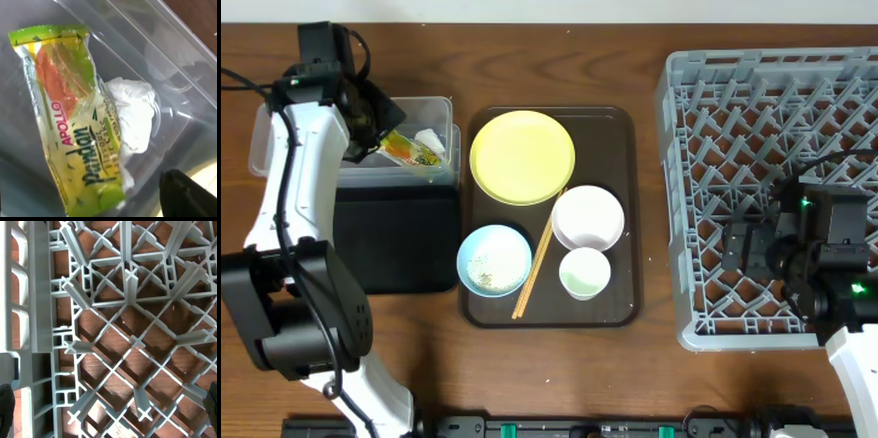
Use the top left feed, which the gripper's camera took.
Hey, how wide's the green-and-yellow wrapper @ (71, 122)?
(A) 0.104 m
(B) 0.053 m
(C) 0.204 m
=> B
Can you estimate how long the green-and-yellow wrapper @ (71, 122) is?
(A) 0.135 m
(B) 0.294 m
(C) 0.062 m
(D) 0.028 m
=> A
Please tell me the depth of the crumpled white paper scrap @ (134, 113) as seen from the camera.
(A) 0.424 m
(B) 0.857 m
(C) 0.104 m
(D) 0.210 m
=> D
